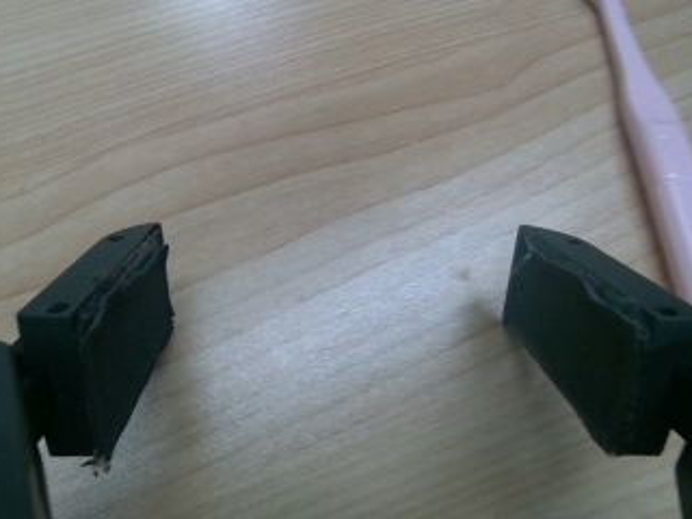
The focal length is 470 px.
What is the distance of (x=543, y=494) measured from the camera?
0.099 meters

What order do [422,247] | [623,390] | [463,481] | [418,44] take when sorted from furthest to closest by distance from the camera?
1. [418,44]
2. [422,247]
3. [463,481]
4. [623,390]

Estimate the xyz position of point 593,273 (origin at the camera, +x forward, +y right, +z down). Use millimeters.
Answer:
(77, 39, 2)

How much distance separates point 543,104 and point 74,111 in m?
0.135

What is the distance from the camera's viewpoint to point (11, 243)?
4.32 inches

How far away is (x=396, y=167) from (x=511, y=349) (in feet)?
0.178

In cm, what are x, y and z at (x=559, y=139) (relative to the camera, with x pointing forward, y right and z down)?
(13.6, 5.9, -3.4)

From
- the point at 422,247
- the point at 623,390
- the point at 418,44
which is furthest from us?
the point at 418,44

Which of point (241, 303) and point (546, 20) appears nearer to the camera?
point (241, 303)

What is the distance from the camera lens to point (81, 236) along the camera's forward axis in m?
0.112

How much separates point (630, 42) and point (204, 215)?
141 mm

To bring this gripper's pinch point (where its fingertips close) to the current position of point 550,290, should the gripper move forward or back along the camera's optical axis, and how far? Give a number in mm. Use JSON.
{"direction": "back", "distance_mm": 28}

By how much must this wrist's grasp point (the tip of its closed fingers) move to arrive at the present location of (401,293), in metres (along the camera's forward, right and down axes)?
(0.001, 0.012, 0.006)

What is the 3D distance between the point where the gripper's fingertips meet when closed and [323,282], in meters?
0.007

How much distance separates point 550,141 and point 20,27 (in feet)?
0.539

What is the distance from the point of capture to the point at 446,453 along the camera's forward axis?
0.100 metres

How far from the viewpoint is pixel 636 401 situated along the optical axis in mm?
70

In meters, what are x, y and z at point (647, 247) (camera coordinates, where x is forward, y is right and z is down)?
(0.124, 0.076, -0.003)

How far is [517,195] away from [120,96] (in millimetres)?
115

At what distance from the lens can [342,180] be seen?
0.125 metres

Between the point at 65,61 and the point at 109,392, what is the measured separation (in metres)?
0.115

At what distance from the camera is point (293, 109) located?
133 mm

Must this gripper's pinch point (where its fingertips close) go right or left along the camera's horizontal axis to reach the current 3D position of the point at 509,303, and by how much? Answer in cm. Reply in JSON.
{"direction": "right", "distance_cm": 3.4}

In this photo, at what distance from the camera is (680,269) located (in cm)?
12.2

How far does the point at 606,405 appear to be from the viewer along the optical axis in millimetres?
74

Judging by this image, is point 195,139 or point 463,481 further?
point 195,139

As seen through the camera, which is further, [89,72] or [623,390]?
[89,72]
